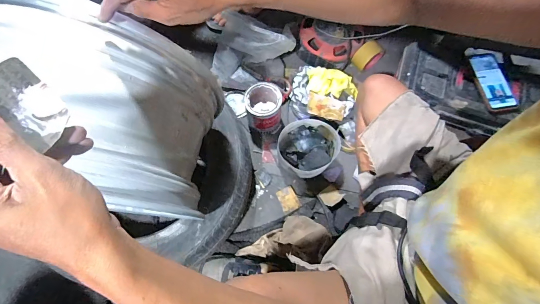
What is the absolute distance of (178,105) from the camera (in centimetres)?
46.5

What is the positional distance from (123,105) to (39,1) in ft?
0.50

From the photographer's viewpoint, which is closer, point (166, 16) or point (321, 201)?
point (166, 16)

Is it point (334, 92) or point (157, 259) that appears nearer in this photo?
point (157, 259)

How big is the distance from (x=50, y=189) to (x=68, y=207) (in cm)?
1.7

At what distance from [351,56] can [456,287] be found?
2.579ft

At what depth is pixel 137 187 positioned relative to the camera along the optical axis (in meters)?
0.38

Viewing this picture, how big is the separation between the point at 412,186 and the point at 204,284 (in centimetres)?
37.7

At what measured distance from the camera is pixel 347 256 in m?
0.47

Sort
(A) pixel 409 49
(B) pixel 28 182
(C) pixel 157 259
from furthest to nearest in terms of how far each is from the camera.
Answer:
(A) pixel 409 49 > (C) pixel 157 259 > (B) pixel 28 182

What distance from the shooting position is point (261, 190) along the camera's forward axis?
32.54 inches

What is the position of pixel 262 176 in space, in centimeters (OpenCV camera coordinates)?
(-2.2, 7.2, 85.2)

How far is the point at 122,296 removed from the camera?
195 mm

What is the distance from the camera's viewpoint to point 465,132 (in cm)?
72.3

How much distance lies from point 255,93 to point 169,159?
45.3 centimetres

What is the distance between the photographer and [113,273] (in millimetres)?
193

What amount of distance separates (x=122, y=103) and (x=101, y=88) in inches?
1.18

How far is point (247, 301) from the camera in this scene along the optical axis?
254 mm

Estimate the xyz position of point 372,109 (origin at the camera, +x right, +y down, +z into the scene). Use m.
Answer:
(0.236, -0.097, 0.661)

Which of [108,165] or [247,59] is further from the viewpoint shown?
[247,59]

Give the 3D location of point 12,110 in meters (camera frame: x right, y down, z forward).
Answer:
(-0.192, -0.031, 0.214)

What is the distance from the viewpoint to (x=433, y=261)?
1.002 feet

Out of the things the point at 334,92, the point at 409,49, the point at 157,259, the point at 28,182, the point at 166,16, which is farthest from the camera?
the point at 334,92
